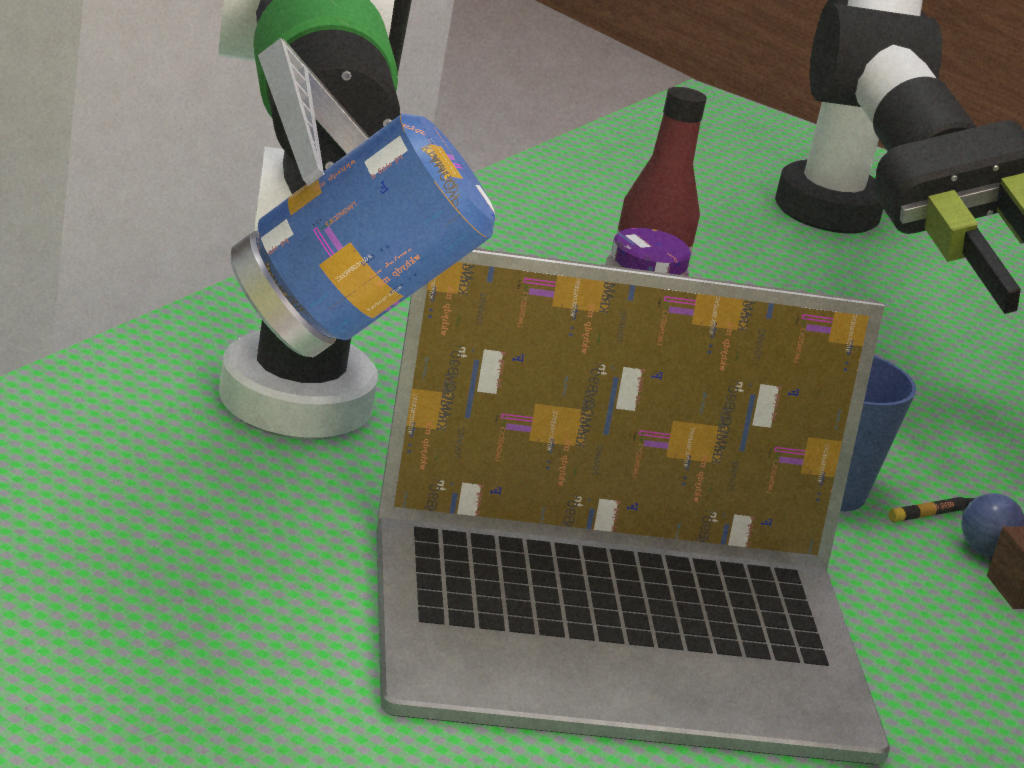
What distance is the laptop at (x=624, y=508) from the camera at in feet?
4.8

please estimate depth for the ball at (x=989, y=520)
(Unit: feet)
5.1

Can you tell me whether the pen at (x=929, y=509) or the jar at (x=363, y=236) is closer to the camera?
jar

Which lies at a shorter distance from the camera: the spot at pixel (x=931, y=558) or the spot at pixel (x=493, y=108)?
spot at pixel (x=931, y=558)

